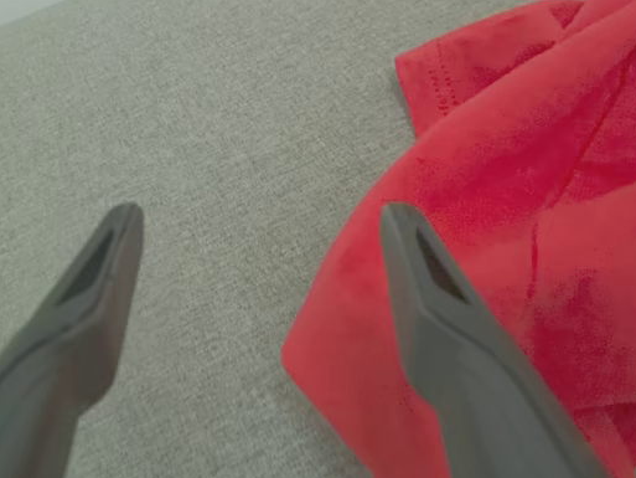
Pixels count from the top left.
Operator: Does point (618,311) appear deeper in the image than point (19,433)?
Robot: yes
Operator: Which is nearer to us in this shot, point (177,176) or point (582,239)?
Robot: point (582,239)
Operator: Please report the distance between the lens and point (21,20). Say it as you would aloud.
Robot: thirty-two centimetres
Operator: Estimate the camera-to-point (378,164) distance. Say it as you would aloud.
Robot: twenty-one centimetres
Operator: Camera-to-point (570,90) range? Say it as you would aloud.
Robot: fifteen centimetres
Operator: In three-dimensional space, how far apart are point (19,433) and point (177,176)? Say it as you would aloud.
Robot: sixteen centimetres
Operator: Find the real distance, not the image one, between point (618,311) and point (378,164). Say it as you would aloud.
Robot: ten centimetres
